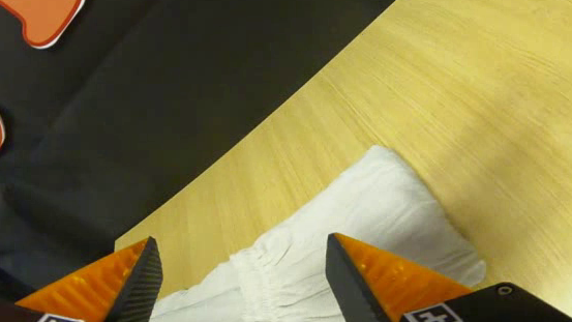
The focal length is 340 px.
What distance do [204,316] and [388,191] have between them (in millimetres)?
345

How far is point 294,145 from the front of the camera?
22.24 inches

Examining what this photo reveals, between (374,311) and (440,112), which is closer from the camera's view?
(374,311)

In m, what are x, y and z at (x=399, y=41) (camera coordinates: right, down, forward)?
(0.202, -0.217, 0.508)

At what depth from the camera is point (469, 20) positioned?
0.422m

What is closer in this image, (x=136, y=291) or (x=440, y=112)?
(x=136, y=291)

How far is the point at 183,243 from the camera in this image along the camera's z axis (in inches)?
24.68

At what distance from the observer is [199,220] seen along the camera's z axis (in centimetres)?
63.0

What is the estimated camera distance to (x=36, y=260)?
24.47 inches

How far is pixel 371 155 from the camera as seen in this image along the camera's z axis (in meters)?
0.419

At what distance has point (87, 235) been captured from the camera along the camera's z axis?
67.7 cm

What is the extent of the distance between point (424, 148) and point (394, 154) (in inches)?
1.58

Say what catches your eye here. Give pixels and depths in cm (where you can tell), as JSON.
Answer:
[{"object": "table", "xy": [550, 82]}, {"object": "trousers", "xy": [292, 279], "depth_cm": 41.0}]

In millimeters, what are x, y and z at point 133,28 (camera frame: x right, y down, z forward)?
(-196, -191, 364)

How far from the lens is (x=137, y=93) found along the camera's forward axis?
451 millimetres

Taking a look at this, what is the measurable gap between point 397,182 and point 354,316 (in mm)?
292

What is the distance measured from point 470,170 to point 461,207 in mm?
49
